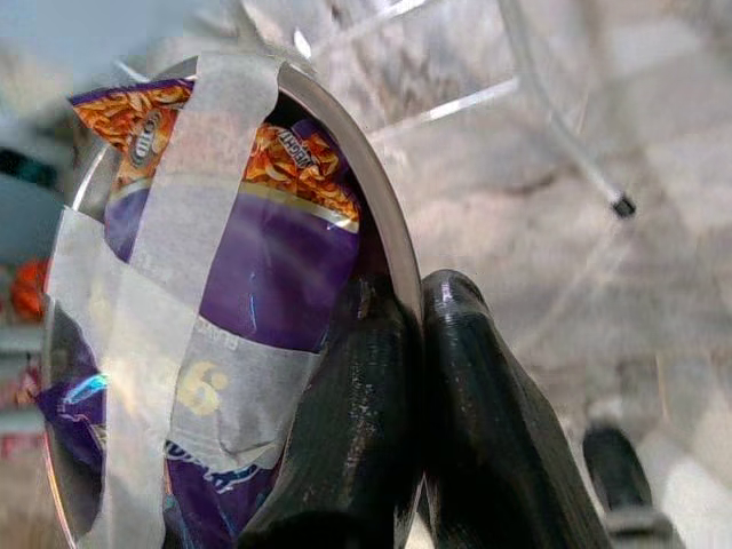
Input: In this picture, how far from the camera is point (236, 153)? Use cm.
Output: 10.9
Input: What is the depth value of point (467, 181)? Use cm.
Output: 80.3
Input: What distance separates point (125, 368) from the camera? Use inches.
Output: 4.4
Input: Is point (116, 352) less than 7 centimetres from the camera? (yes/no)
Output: no
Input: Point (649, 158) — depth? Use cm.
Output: 67.9
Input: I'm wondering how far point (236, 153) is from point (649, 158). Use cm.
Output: 73.6
